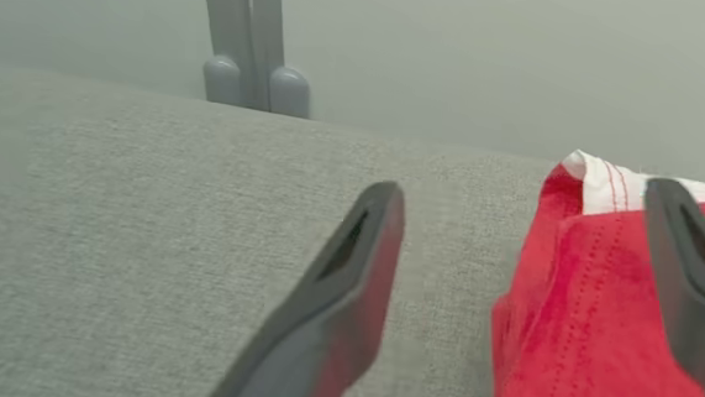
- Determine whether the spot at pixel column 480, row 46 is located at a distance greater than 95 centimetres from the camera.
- no
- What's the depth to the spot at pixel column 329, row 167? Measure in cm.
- about 33 centimetres
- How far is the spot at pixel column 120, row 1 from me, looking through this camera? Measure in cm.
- about 69 centimetres
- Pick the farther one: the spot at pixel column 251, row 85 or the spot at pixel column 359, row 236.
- the spot at pixel column 251, row 85
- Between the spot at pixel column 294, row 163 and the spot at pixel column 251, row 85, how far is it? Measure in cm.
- about 40 centimetres
